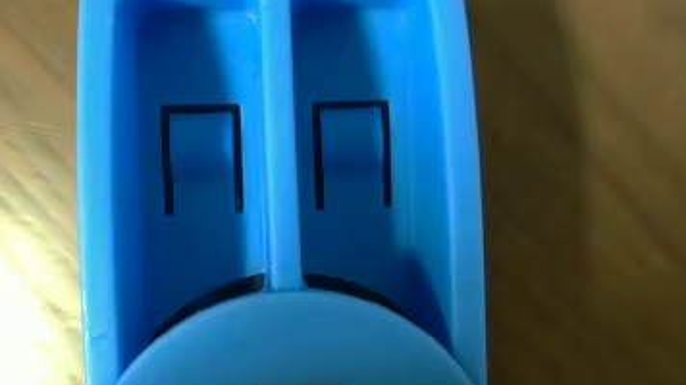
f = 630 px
Distance from camera: which is greater, the surface at column 511, row 328 or the blue duster near column 280, row 203?
=> surface at column 511, row 328
Distance from camera: which is greater, the surface at column 611, row 181 or the surface at column 417, row 31?
=> surface at column 611, row 181
Distance from camera: which is greater, the surface at column 14, row 201 or the surface at column 411, row 122?
=> surface at column 14, row 201
Distance from camera: which is greater, the surface at column 0, row 25 or the surface at column 449, row 264?
=> surface at column 0, row 25
Distance of the blue duster near column 280, row 203 relative to the surface at column 511, row 328? (Unit: m) Just the number.
=> 0.064
Estimate the real-world distance between the surface at column 0, row 25 and the surface at column 611, row 181. (Unit: m) Just the number.
=> 0.122
